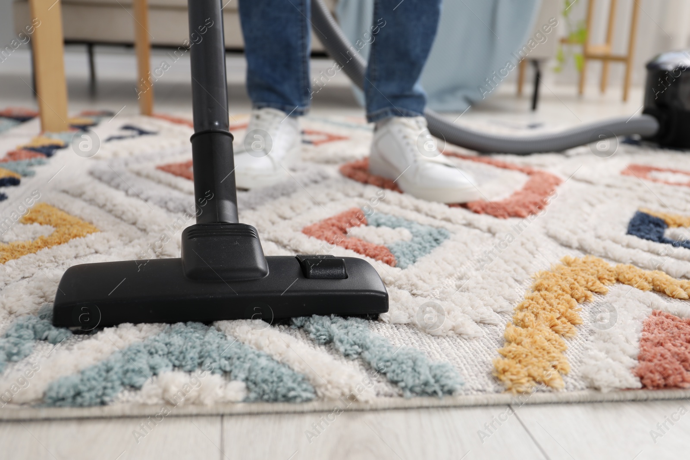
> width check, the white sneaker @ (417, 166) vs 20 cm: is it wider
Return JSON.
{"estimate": false}
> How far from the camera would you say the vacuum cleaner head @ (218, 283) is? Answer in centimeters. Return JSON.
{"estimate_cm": 71.3}
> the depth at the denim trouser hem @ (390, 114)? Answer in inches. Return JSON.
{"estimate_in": 43.8}
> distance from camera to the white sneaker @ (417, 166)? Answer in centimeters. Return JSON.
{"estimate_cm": 107.1}
